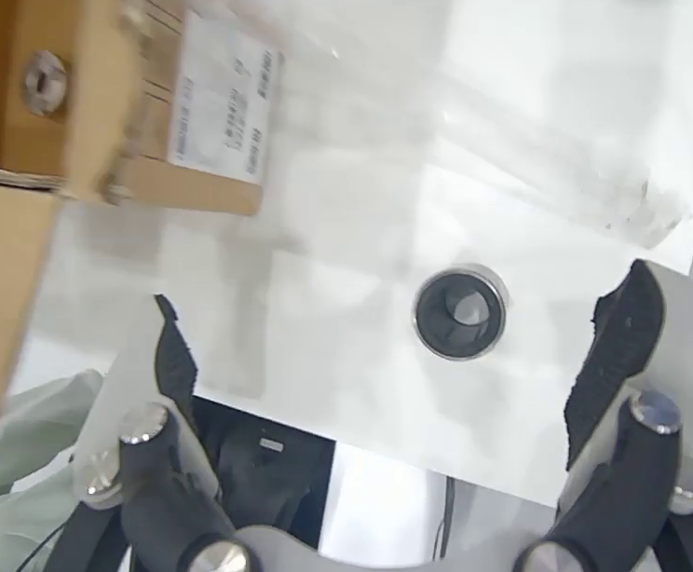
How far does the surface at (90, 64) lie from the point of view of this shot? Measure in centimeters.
From the viewpoint of this photo, the surface at (90, 64) is 11.7 cm away.
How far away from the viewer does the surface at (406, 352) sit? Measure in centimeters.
Looking through the camera, the surface at (406, 352) is about 32.6 cm away.
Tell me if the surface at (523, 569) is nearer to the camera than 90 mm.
Yes.
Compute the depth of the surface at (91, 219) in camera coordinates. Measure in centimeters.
The camera sees the surface at (91, 219) at a depth of 42.7 cm.
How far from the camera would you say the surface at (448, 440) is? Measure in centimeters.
The surface at (448, 440) appears at a camera distance of 32.0 cm.
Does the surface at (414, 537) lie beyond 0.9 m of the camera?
No.
